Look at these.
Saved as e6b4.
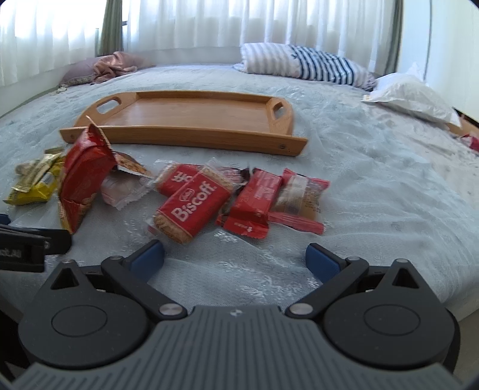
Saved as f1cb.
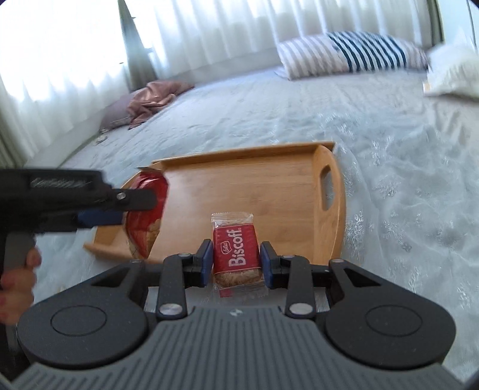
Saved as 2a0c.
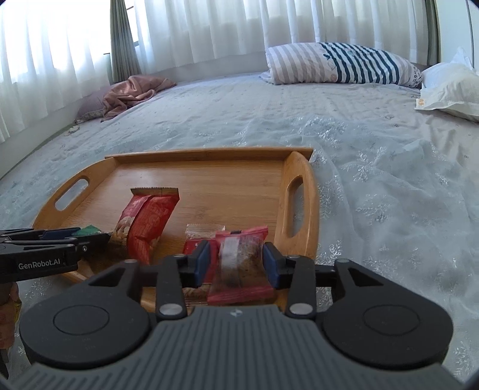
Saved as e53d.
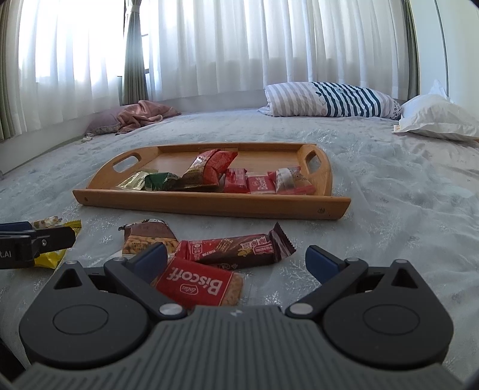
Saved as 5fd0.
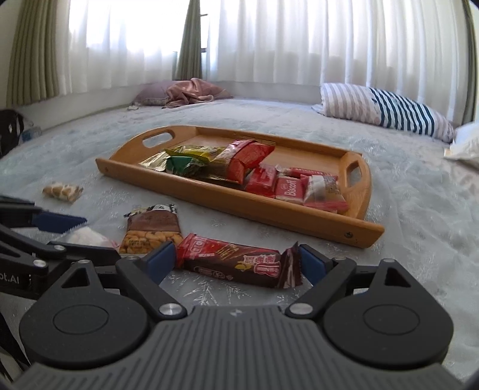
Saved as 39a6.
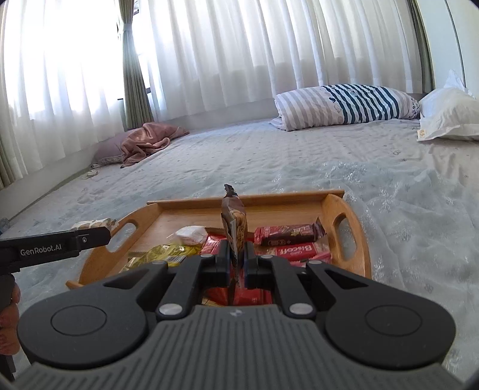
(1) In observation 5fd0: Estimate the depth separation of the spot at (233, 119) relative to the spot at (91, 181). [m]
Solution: Approximately 0.450 m.
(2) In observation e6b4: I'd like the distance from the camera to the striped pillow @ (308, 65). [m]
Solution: It's 1.118 m away.
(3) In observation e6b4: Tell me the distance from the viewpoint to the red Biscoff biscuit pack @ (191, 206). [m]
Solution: Estimated at 0.159 m.
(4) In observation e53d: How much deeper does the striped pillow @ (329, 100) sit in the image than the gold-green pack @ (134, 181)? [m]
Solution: 0.813 m farther.
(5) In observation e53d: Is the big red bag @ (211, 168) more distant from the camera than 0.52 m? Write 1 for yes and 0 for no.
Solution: 0
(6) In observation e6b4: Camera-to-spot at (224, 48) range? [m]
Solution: The spot at (224, 48) sits about 1.458 m away.
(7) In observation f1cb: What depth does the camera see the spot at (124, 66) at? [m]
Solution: Close to 1.344 m.
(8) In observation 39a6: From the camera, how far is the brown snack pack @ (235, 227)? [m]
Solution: Its depth is about 0.108 m.
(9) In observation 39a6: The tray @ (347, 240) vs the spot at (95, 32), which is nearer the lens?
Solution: Pretty sure it's the tray @ (347, 240).
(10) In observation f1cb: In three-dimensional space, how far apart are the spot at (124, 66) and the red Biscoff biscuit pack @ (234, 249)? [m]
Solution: About 1.774 m apart.
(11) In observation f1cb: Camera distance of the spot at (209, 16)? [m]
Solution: The spot at (209, 16) sits about 1.231 m away.
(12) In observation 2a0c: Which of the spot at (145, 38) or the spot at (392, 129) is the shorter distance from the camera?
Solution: The spot at (392, 129), I think.
